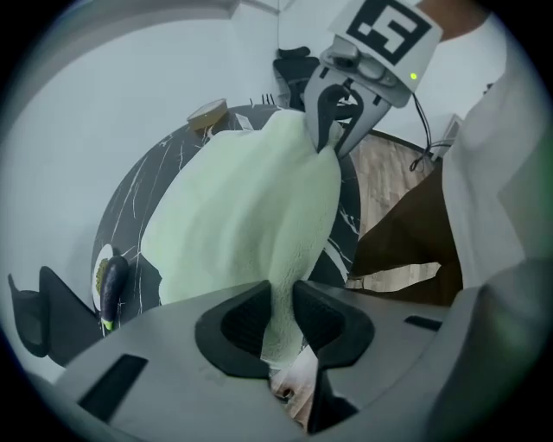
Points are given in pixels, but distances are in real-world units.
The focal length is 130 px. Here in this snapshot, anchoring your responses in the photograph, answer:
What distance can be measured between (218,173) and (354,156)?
4.685 feet

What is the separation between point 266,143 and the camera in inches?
7.44

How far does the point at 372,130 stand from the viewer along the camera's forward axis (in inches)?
49.19

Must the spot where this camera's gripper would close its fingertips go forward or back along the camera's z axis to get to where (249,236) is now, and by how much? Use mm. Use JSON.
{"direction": "forward", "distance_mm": 25}

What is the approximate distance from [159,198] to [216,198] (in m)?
0.17

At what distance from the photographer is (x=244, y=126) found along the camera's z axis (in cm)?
28.8

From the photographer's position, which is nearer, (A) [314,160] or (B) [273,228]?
(B) [273,228]

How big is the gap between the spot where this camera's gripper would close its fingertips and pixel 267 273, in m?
0.02

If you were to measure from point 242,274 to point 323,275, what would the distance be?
81 mm

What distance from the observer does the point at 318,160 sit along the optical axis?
0.16 metres

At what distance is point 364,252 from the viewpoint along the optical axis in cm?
41.2

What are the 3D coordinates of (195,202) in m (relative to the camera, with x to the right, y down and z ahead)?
(-0.122, -0.026, 0.172)

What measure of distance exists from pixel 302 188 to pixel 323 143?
0.08 meters

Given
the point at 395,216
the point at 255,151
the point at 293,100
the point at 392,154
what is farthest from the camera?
the point at 392,154

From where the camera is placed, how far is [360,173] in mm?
1047

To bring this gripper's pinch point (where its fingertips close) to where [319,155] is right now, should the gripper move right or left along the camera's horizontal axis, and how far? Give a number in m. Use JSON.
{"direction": "right", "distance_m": 0.048}

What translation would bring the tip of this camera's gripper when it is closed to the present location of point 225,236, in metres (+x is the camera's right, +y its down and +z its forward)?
(-0.067, -0.035, 0.027)

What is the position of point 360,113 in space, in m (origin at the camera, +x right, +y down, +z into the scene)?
(0.094, -0.122, 0.109)

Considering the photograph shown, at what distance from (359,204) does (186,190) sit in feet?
0.86

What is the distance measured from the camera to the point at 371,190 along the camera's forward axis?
0.96 m

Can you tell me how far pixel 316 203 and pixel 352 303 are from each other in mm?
104

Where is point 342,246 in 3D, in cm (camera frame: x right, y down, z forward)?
(6.9, 2.9, 13.0)

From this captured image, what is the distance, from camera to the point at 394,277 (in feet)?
2.17

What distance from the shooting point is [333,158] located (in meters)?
0.16

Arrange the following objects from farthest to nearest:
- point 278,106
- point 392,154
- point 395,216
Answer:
1. point 392,154
2. point 278,106
3. point 395,216

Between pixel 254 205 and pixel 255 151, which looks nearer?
pixel 254 205

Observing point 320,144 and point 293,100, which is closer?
point 320,144
